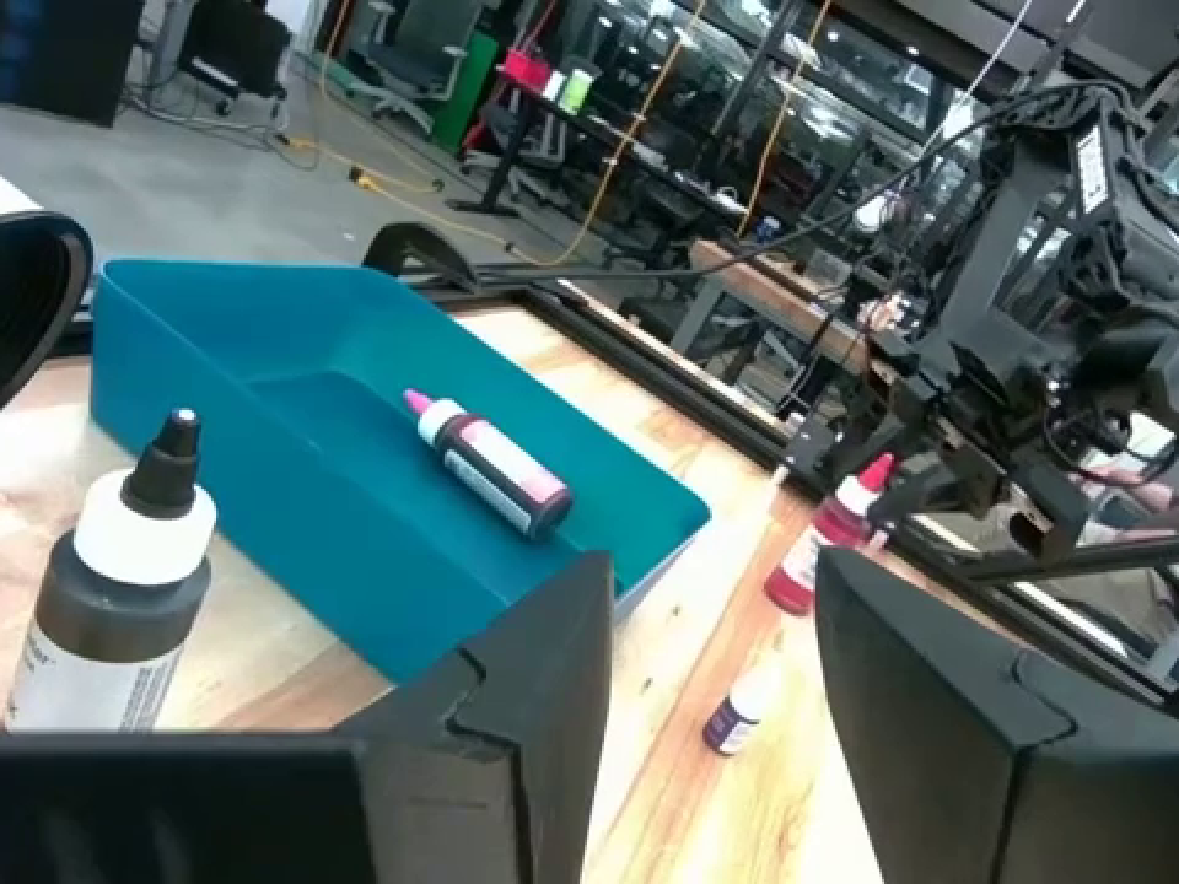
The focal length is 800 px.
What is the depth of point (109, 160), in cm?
264.8
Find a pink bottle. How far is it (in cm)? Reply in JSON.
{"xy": [836, 516], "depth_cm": 51.0}
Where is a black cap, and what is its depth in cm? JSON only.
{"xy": [160, 487], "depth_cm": 17.7}
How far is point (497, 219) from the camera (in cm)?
396.8
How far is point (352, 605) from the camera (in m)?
0.300
